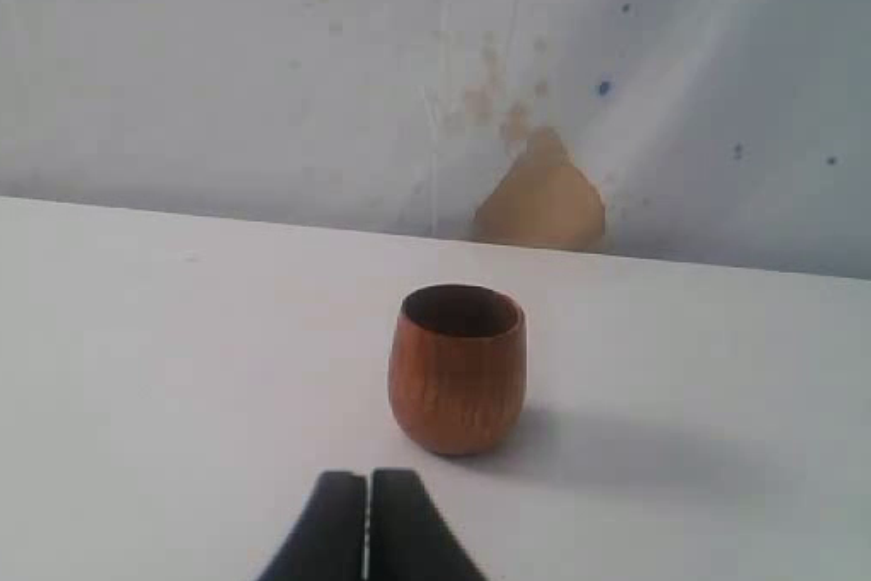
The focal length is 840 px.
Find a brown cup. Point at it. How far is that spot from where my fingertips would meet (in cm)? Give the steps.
Where the fingertips would meet: pixel (365, 516), depth: about 12.0 cm
Brown cup: pixel (455, 380), depth: about 42.6 cm
Ahead = object depth - fingertip depth = 42.6 - 12.0 = 30.6 cm
Right of the fingertips: about 5.0 cm
Down from the fingertips: about 1.3 cm
Total distance = sqrt(ahead^2 + right^2 + down^2) = sqrt(30.6^2 + 5.0^2 + 1.3^2) = 31.0 cm
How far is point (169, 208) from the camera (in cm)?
81.2
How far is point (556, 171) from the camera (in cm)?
73.5
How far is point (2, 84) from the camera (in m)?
0.782
